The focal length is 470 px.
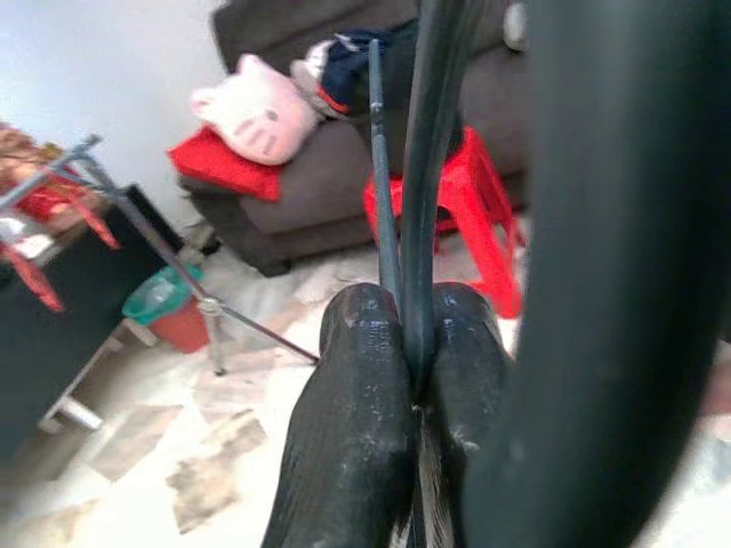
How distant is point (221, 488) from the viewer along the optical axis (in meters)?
1.132

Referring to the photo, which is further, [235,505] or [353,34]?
[235,505]

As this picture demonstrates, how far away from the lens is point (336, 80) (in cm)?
92.7

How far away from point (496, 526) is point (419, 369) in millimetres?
25

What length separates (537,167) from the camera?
0.191ft

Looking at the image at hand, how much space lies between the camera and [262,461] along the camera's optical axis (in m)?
1.141

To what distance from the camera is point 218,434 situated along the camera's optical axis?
1.278m

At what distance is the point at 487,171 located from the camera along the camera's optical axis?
1204 millimetres

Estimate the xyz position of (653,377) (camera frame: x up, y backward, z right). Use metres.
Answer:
(-0.013, -0.055, 0.035)

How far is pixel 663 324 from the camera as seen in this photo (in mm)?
54

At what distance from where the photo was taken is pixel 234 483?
1.126 metres

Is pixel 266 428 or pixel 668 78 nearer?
pixel 668 78

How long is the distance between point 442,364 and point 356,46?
956 millimetres

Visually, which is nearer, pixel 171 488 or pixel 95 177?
pixel 95 177

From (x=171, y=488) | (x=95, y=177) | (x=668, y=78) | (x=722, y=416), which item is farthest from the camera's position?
(x=171, y=488)

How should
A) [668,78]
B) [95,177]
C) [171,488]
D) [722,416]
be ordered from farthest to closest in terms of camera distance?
[171,488] → [95,177] → [722,416] → [668,78]

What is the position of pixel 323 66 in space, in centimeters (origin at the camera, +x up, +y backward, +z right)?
(42.1, -94.4, -8.6)

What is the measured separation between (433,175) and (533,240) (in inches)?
0.87

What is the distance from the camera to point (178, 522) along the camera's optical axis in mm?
1112

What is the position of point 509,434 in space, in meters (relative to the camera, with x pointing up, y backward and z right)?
(-0.023, -0.066, 0.021)

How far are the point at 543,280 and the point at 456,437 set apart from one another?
27mm

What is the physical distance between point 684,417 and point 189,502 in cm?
131.3

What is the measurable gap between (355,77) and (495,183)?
501 mm
